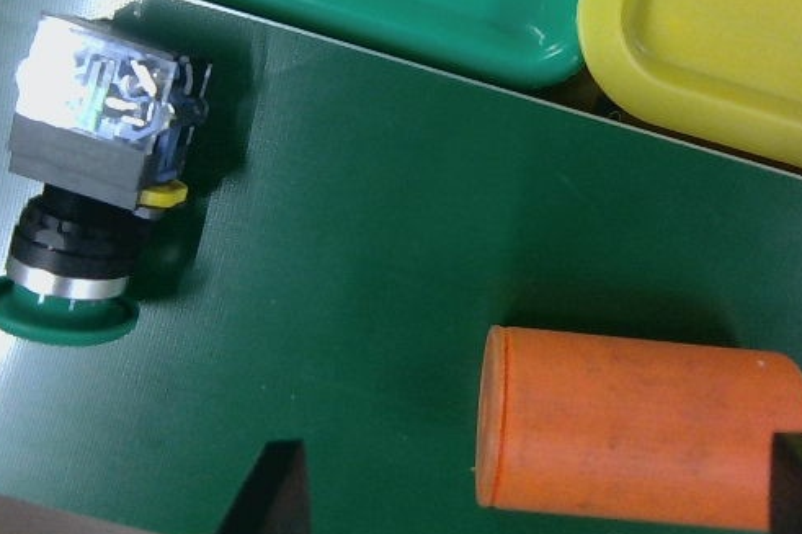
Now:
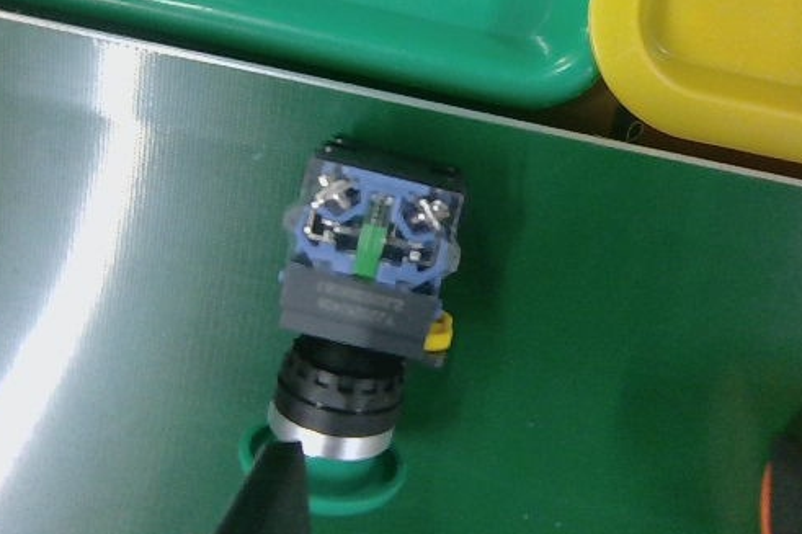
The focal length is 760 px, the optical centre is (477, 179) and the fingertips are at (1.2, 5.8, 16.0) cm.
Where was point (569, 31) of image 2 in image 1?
[560, 24]
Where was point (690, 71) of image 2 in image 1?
[666, 68]
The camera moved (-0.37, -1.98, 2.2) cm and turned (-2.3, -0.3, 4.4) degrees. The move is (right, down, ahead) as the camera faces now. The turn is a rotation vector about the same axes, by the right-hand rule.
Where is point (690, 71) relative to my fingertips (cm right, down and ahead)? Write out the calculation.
In image 1: (666, 68)
Lens distortion: small
With the camera's turn undone = (666, 68) rotated by (2.3, 0.3, -4.4) degrees = (661, 22)
Disparity in y = 22 − 71 = -49 px
Pixels from centre = 22 − 179 = -157 px
Depth = (focal length × move down − pixels from centre × move ahead) / disparity = (760 × (-1.98) − (-157) × 2.2) / (-49) = (-1504.8 − (-345.4)) / (-49) = -1159.4 / (-49) = 23.7 cm
Right of the camera = (x − centre x) × depth / focal length = (690 − 477) × 23.7 / 760 = 6.6 cm
Down from the camera = (y − centre y) × depth / focal length = (71 − 179) × 23.7 / 760 = -3.4 cm
Offset = (right, down, depth) − fingertips = (6.6, -3.4, 23.7) − (1.2, 5.8, 16.0) = (5.4, -9.2, 7.7) cm
Between the fingers? no
